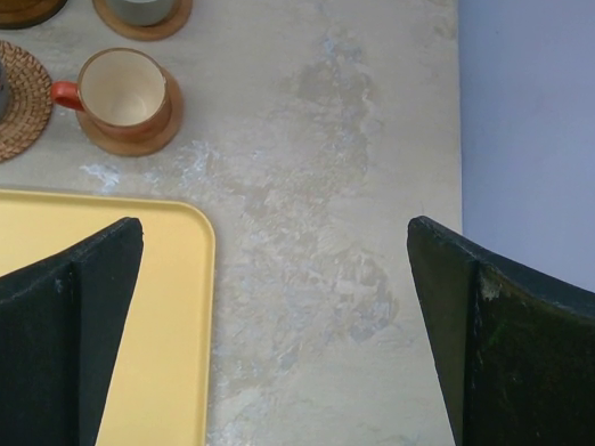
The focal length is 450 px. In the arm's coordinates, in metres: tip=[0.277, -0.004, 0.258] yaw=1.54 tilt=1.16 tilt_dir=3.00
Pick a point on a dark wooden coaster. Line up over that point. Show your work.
Dark wooden coaster: at (147, 146)
Where the gripper would land: (205, 267)
Error right in the image ≈ -0.054 m
Error up in the image ≈ 0.100 m
Image right, in the arm's axes = (cos(yaw), sin(yaw)) = (cos(1.54), sin(1.54)) = (0.031, 1.000)
Image up, in the arm's axes = (-sin(yaw), cos(yaw)) = (-1.000, 0.031)
Move = error right · image right + error up · image up = -0.054 · (0.031, 1.000) + 0.100 · (-1.000, 0.031) = (-0.102, -0.051) m
New position = tip + move = (0.277, -0.004) + (-0.102, -0.051) = (0.175, -0.055) m
Length of the move = √((-0.102)² + (-0.051)²) = 0.114 m
Already lined up (within 0.02 m)? 0.114 ≥ 0.02, so no
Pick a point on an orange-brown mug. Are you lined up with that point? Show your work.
Orange-brown mug: at (119, 89)
Where the gripper would land: (205, 267)
Error right in the image ≈ -0.076 m
Error up in the image ≈ 0.128 m
Image right, in the arm's axes = (cos(yaw), sin(yaw)) = (cos(1.54), sin(1.54)) = (0.031, 1.000)
Image up, in the arm's axes = (-sin(yaw), cos(yaw)) = (-1.000, 0.031)
Move = error right · image right + error up · image up = -0.076 · (0.031, 1.000) + 0.128 · (-1.000, 0.031) = (-0.130, -0.072) m
New position = tip + move = (0.277, -0.004) + (-0.130, -0.072) = (0.147, -0.076) m
Length of the move = √((-0.130)² + (-0.072)²) = 0.149 m
Lined up (within 0.02 m)? 0.149 ≥ 0.02, so no
